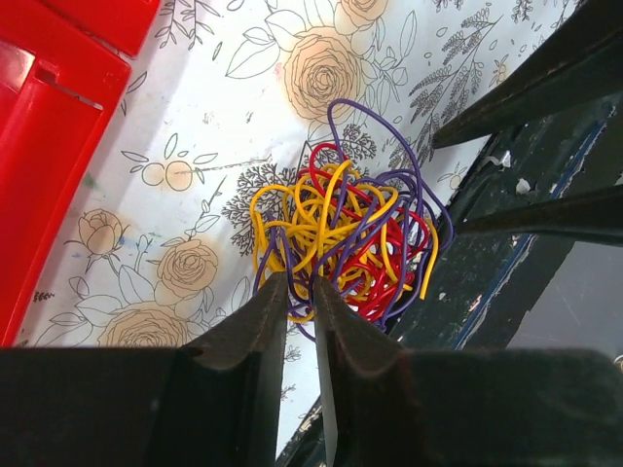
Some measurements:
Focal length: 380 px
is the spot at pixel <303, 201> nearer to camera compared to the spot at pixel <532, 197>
Yep.
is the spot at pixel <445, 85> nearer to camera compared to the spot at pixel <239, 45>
Nope.
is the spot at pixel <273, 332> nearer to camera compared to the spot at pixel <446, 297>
Yep.
